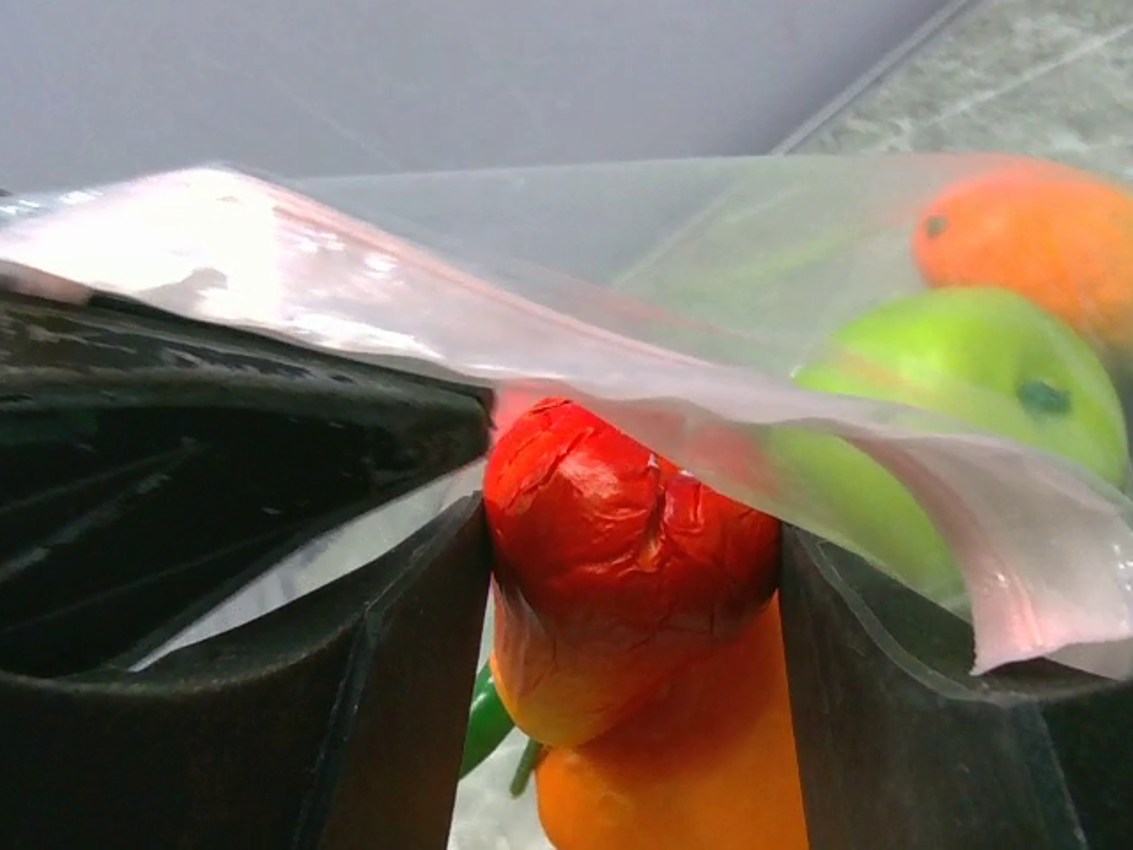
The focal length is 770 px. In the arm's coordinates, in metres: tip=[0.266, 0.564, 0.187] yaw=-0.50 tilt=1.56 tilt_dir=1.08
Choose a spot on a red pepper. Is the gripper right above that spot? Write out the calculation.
Red pepper: at (627, 516)
Where the gripper would land: (635, 518)
Error right in the image ~ 0.015 m
Error up in the image ~ -0.018 m
Image right, in the arm's axes = (cos(yaw), sin(yaw)) = (cos(-0.50), sin(-0.50)) = (0.878, -0.479)
Image up, in the arm's axes = (-sin(yaw), cos(yaw)) = (0.479, 0.878)
Move = error right * image right + error up * image up = 0.015 * (0.878, -0.479) + (-0.018) * (0.479, 0.878) = (0.005, -0.023) m
Target = tip + move = (0.266, 0.564) + (0.005, -0.023) = (0.271, 0.541) m
Length of the move = sqrt(0.005**2 + (-0.023)**2) = 0.024 m
Lined up (within 0.02 m)? 0.024 >= 0.02, so no
